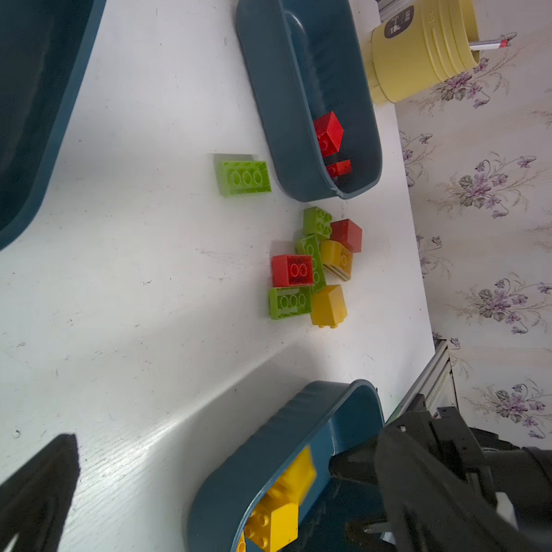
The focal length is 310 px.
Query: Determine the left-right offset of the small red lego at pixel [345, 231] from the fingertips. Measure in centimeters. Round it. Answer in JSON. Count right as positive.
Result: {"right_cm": 16}
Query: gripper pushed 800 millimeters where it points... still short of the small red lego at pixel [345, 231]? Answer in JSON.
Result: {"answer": false}
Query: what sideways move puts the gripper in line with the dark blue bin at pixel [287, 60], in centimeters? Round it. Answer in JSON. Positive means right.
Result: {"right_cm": 6}
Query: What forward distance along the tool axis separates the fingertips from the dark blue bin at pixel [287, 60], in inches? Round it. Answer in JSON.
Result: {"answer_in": 11}
